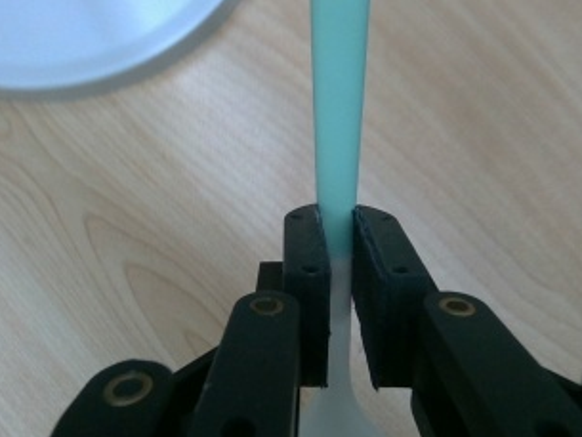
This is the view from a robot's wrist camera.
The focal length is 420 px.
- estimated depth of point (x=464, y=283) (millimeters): 188
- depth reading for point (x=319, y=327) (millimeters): 79
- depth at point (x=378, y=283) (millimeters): 78
